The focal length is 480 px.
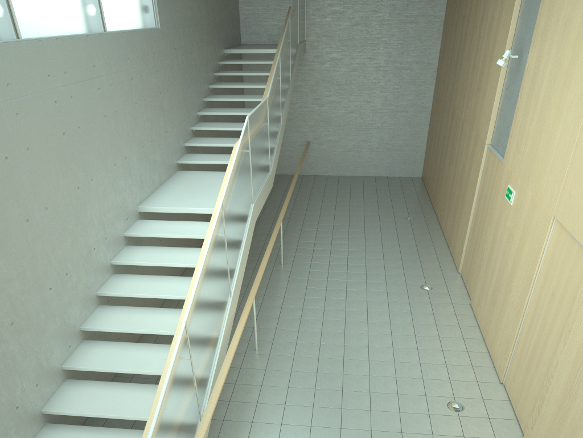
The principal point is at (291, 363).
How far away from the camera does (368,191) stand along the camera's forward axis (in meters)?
12.0

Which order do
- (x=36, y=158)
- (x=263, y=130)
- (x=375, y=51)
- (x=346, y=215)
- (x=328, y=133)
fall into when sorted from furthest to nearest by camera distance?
(x=328, y=133)
(x=375, y=51)
(x=346, y=215)
(x=263, y=130)
(x=36, y=158)

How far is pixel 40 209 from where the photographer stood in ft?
14.3

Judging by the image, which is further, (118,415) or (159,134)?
(159,134)

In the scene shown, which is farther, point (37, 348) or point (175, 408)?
point (37, 348)

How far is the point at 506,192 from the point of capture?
19.6 feet

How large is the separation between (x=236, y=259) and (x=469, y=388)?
3.11 meters

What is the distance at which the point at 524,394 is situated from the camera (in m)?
5.14

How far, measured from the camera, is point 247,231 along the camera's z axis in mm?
5888

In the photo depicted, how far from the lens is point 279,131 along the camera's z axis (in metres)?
8.13

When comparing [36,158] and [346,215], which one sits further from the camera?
[346,215]

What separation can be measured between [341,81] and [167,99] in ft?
20.8

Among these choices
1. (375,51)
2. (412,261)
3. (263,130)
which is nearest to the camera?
(263,130)

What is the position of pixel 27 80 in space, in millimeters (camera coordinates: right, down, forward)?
(-2231, -2396, 4089)

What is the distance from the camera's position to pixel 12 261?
4.03 m

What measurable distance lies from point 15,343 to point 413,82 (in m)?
11.4

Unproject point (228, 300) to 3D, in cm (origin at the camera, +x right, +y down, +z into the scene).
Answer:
(-67, -67, 514)

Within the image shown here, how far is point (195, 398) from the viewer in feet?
13.6

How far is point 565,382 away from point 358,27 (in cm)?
1063

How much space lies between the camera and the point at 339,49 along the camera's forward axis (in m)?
11.5

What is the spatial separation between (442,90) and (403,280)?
552 centimetres

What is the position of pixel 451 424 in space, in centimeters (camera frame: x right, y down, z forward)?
(174, 65, 525)

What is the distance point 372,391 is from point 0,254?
3949mm
